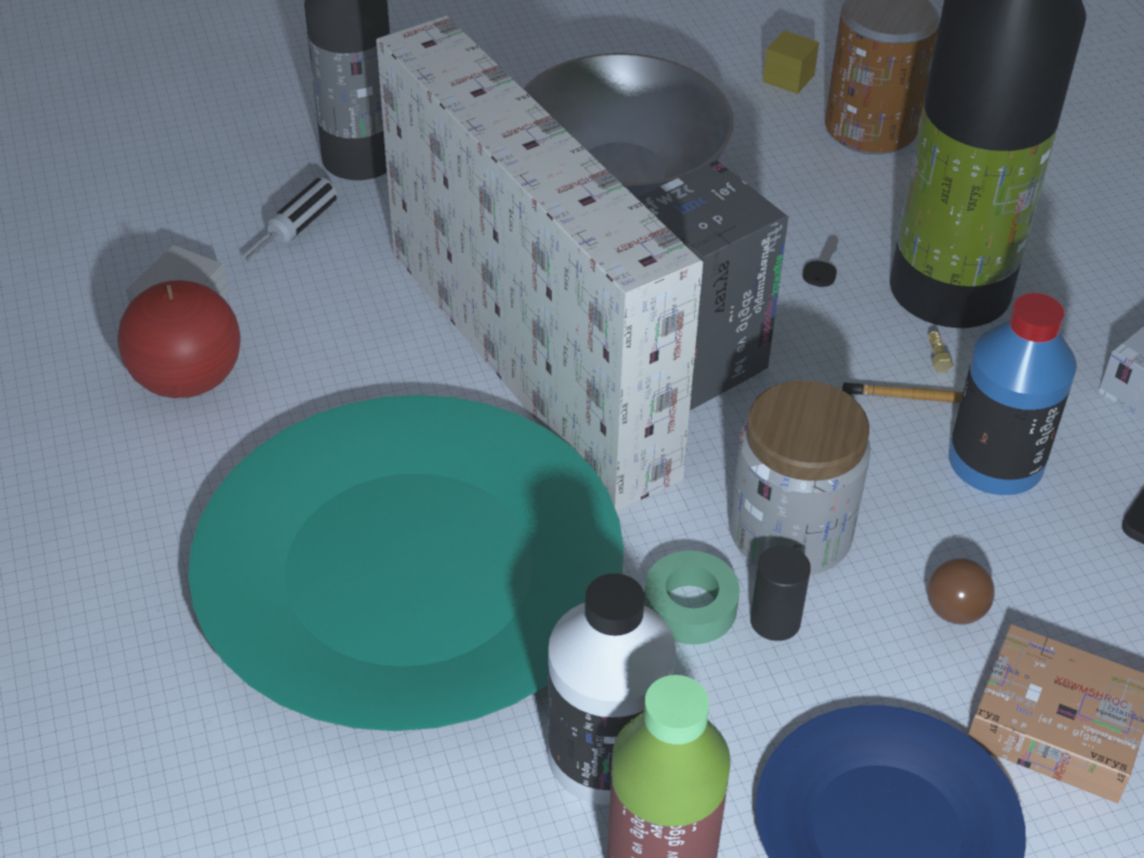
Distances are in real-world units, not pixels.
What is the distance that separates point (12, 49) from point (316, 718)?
2.454 ft

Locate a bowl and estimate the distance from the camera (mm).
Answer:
[638,114], 1357 mm

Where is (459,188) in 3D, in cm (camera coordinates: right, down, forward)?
(-7.2, -15.4, 110.2)

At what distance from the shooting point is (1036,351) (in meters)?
1.034

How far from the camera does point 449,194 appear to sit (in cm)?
112.1

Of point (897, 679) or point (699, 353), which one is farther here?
point (699, 353)

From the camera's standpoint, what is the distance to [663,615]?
101.2cm

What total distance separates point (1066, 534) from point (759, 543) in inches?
7.98

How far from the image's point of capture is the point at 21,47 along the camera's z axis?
4.711ft

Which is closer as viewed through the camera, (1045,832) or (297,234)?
(1045,832)

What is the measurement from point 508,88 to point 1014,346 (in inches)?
13.88

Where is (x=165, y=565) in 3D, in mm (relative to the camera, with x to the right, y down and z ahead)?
(-250, 84, 1057)

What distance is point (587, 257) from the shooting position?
980 mm

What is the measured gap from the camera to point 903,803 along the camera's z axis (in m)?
0.944

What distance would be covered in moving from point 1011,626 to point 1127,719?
83 mm

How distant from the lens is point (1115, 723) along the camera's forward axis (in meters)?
0.953

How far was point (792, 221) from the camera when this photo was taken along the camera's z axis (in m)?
1.293

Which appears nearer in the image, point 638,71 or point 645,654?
point 645,654

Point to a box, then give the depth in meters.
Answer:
(1062, 713), 0.957 meters
